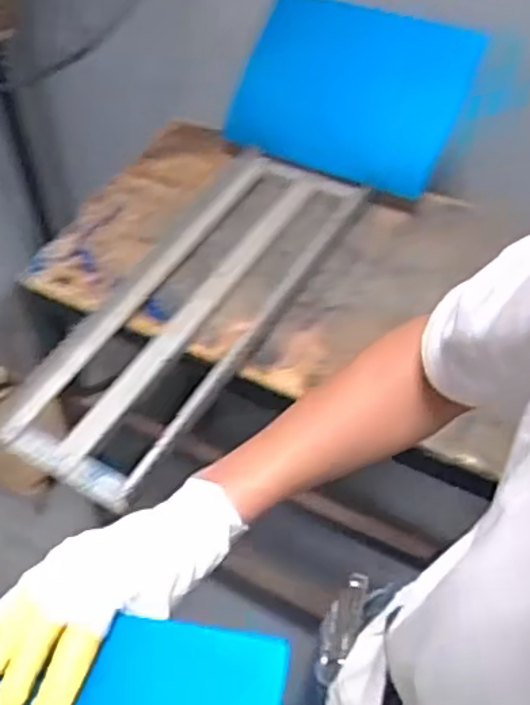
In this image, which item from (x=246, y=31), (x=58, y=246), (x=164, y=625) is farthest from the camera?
(x=246, y=31)

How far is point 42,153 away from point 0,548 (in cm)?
78.2

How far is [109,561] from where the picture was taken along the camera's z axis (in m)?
0.440

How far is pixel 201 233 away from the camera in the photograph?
1.012 metres

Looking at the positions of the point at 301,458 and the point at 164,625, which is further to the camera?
the point at 301,458

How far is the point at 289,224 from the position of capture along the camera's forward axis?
1.009 metres

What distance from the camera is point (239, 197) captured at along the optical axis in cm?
105.7

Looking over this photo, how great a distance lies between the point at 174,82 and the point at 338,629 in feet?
3.809

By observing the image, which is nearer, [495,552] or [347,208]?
[495,552]

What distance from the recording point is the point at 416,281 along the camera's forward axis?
37.84 inches

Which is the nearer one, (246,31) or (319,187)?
(319,187)

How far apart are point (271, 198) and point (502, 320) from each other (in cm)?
74.8

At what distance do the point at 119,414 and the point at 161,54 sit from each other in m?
0.828

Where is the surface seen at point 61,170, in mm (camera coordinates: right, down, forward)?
(-407, -363, 1492)

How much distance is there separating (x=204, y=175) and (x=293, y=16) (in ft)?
0.803

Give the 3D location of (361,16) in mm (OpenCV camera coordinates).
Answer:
(130, -461, 1077)

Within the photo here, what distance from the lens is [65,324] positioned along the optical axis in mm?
1028

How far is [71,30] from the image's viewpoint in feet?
3.901

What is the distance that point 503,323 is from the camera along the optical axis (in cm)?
34.3

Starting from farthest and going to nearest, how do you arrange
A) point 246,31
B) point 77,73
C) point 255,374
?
point 246,31 → point 77,73 → point 255,374

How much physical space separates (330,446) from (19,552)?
1188mm

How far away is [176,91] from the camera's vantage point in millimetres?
1461

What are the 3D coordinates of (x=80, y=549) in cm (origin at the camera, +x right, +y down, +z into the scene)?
(-11.2, 12.0, 44.7)
